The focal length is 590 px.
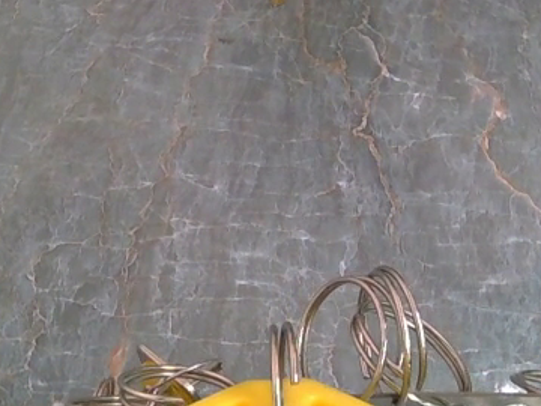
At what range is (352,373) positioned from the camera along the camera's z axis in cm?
23.3

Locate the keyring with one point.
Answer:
(391, 325)

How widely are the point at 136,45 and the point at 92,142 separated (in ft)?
0.224

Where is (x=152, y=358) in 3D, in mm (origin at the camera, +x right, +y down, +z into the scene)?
(-45, 59, 225)

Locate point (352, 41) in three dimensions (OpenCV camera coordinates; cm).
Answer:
(4.7, -9.3, 33.8)

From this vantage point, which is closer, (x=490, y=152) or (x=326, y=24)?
(x=490, y=152)

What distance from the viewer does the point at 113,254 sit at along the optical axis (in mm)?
249

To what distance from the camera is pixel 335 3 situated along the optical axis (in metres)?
0.355

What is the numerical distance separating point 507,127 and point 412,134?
55 mm

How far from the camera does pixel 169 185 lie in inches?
10.65

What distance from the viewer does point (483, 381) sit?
23.8 cm

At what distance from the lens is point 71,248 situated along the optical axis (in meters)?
0.248

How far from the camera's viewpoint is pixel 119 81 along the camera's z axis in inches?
11.84

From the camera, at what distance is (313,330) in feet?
0.793

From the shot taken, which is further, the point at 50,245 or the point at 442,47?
the point at 442,47

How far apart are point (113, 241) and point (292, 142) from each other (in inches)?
3.90

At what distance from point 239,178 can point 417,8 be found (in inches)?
6.81

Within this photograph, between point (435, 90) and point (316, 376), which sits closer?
point (316, 376)
